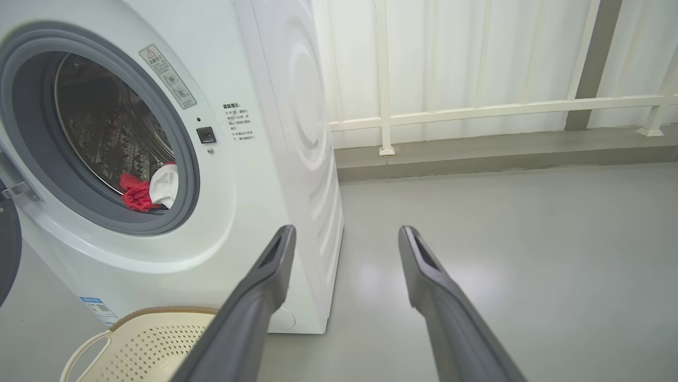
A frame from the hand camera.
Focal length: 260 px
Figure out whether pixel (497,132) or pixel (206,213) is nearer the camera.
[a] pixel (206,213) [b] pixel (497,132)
a
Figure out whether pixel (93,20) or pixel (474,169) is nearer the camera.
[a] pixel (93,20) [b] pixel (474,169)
a
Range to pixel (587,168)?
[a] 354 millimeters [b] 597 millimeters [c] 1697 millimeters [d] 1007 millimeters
d
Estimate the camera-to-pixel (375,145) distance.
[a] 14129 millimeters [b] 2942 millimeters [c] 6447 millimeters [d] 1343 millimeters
d
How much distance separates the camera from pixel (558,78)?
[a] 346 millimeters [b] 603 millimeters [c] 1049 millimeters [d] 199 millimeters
c
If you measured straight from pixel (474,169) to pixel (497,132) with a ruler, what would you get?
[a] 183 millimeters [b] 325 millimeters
b
